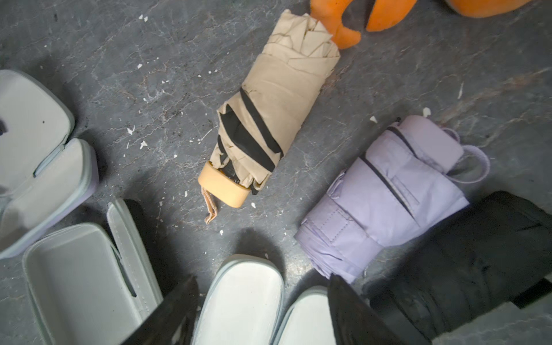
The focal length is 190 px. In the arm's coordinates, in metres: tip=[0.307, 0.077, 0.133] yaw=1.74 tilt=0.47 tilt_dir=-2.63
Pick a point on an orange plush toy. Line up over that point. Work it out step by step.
Orange plush toy: pixel (348, 36)
Where the gripper would land: (285, 218)
Offset right in the picture ≈ 0.058 m
Offset up in the picture ≈ 0.168 m
Picture right, in the arm's axes = (cos(yaw), sin(yaw)) = (cos(1.74), sin(1.74)) = (-0.168, 0.986)
Picture up, in the arm's axes = (-sin(yaw), cos(yaw)) = (-0.986, -0.168)
Move = offset right × picture right + offset up × picture up = 0.058 × (-0.168, 0.986) + 0.168 × (-0.986, -0.168) = (-0.175, 0.029) m
Target = tip + move = (0.307, 0.077) + (-0.175, 0.029) = (0.132, 0.106) m
Distance to move = √((-0.175)² + 0.029²) = 0.177 m
Already lined up (within 0.02 m)? 0.177 ≥ 0.02, so no
